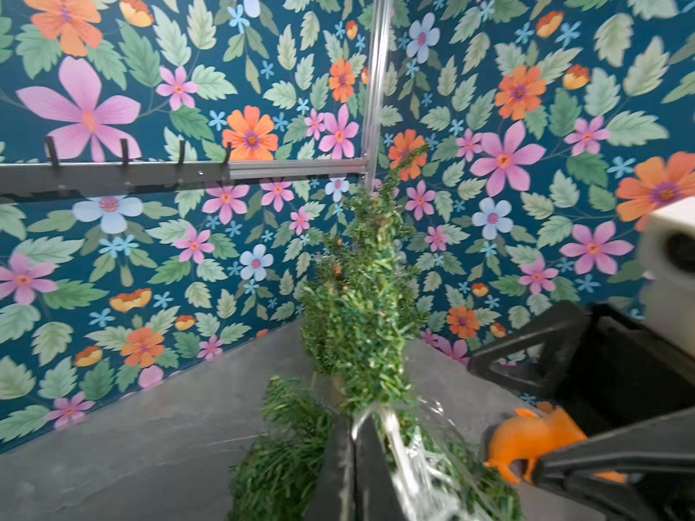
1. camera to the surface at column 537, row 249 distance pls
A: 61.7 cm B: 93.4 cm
A: 61.7 cm
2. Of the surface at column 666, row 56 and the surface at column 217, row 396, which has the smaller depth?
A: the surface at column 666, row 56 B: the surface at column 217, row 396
A: the surface at column 666, row 56
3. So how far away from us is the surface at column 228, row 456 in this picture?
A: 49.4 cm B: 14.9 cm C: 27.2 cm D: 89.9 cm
A: 49.4 cm
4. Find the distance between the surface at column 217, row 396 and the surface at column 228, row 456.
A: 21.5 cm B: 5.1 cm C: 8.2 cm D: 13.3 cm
D: 13.3 cm
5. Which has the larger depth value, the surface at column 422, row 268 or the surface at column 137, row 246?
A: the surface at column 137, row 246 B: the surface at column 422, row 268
B: the surface at column 422, row 268
